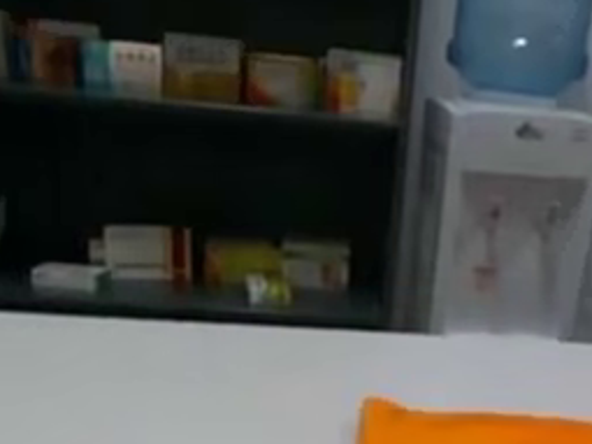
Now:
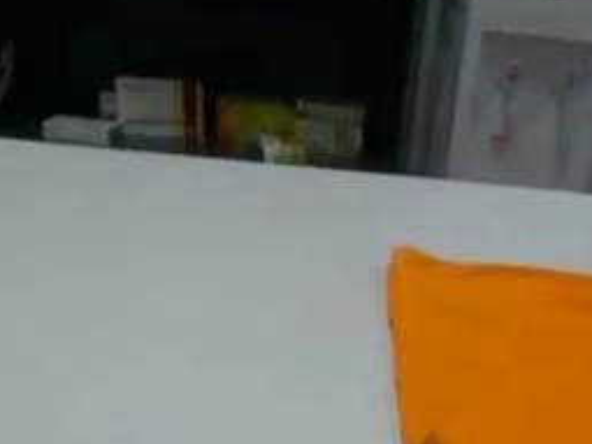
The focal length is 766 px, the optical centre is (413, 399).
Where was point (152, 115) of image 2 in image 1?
[140, 259]
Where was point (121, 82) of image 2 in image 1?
[110, 230]
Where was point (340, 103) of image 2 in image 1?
[325, 241]
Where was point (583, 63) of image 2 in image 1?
[563, 199]
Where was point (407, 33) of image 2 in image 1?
[390, 175]
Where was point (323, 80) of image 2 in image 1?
[310, 220]
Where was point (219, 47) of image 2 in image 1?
[207, 194]
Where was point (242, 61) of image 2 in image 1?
[230, 206]
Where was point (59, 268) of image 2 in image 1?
out of view
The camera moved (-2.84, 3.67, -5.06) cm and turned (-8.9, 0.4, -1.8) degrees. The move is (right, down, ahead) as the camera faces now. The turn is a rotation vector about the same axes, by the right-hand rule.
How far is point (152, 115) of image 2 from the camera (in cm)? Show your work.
In image 1: (140, 259)
Lens distortion: small
Corrected for the turn = (140, 259) rotated by (8.9, -0.4, 1.8) degrees = (129, 122)
Parallax in x = 129 - 152 = -23 px
Pixels from centre = 129 - 413 = -284 px
Depth = (focal length * move right - pixels from centre * move ahead) / parallax = (766 * (-2.84) - (-284) * (-5.06)) / (-23) = (-2175.44 - 1437.04) / (-23) = -3612.48 / (-23) = 157.1 cm
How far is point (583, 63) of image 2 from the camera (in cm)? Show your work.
In image 1: (563, 199)
Lens distortion: small
Corrected for the turn = (563, 199) rotated by (8.9, -0.4, 1.8) degrees = (574, 71)
Parallax in x = 574 - 583 = -9 px, too small to triangulate
Estimated depth ≈ 141.1 cm
